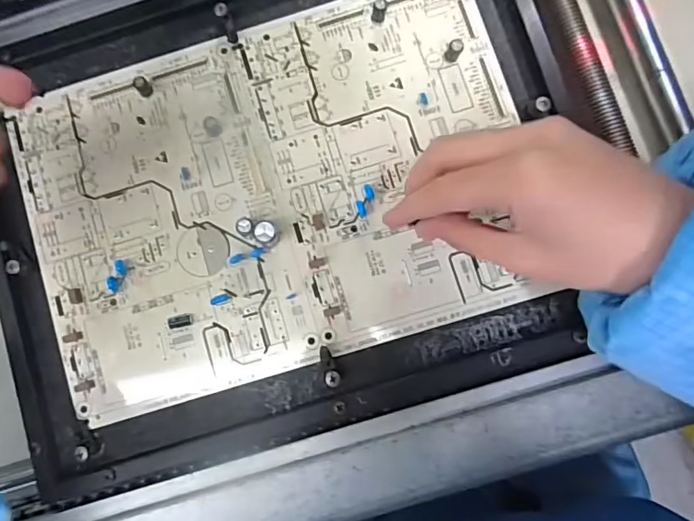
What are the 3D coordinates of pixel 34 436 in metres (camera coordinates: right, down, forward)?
(-0.171, 0.096, 0.247)

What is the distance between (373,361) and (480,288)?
0.071m

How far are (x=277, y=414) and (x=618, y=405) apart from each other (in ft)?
0.574

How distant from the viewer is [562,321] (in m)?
0.276

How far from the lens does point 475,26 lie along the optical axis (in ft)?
0.948

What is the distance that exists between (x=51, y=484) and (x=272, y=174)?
207 millimetres

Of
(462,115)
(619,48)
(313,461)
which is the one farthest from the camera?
(619,48)

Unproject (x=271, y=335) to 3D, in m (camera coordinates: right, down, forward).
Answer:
(-0.043, 0.041, 0.267)

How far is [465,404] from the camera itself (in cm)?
26.7

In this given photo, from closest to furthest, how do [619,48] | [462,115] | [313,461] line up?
[313,461] < [462,115] < [619,48]

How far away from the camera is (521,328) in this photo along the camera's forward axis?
0.906 ft

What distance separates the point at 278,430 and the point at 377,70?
213 millimetres

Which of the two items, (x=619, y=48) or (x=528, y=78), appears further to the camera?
(x=619, y=48)

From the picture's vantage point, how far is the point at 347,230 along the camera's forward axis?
275 mm

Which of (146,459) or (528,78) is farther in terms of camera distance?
(528,78)

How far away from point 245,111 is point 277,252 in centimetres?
8.6

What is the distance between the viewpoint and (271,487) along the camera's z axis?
250mm

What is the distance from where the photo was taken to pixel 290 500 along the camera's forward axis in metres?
0.250

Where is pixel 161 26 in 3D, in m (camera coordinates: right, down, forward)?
(-0.113, -0.142, 0.279)

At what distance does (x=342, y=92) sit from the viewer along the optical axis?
28.3cm

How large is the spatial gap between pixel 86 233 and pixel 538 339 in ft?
0.852

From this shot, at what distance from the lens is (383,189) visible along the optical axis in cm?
27.9
